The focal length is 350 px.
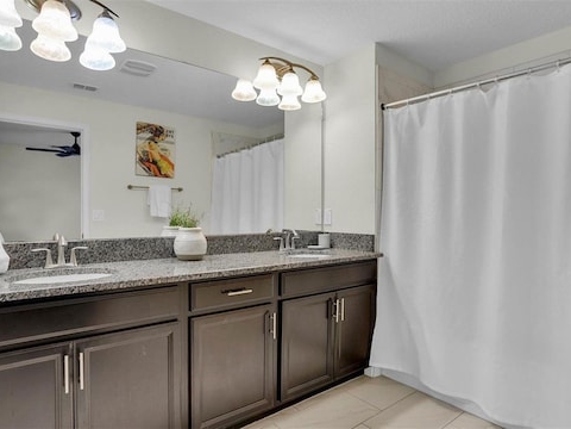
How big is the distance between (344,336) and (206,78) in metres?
1.87

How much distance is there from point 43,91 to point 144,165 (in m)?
0.59

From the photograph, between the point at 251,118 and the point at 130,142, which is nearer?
the point at 130,142

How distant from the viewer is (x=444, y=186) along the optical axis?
2203 mm

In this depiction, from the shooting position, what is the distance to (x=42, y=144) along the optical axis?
1.65 metres

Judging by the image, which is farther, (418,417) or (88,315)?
(418,417)

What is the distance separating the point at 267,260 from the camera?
81.2 inches

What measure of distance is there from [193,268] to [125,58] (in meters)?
1.22

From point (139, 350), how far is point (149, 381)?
0.15 meters

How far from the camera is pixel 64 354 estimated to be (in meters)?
1.28

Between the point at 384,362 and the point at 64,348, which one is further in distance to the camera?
the point at 384,362

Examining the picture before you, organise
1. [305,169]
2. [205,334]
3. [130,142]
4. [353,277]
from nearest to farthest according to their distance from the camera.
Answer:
1. [205,334]
2. [130,142]
3. [353,277]
4. [305,169]

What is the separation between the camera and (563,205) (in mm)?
1781

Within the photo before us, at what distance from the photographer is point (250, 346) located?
1.81 metres

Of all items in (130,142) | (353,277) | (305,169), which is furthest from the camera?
(305,169)

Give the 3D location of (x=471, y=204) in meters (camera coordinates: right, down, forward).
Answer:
(1.06, -0.06, 2.10)

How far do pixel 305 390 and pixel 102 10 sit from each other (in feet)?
7.86

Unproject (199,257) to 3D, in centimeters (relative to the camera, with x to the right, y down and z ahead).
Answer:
(-49, 25, 197)

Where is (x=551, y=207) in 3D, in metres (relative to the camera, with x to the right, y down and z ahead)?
(1.30, -0.03, 1.82)

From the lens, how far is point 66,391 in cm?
128

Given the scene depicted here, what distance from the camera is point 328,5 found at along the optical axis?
6.71 ft

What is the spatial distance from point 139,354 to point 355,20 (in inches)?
86.3

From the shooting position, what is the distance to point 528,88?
74.6 inches
